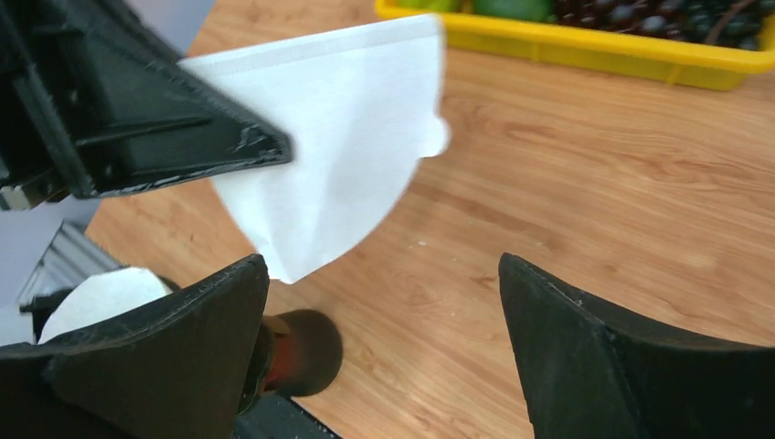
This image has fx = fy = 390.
fingers to the yellow tray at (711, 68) how far
Use inches. -> 14.2 inches
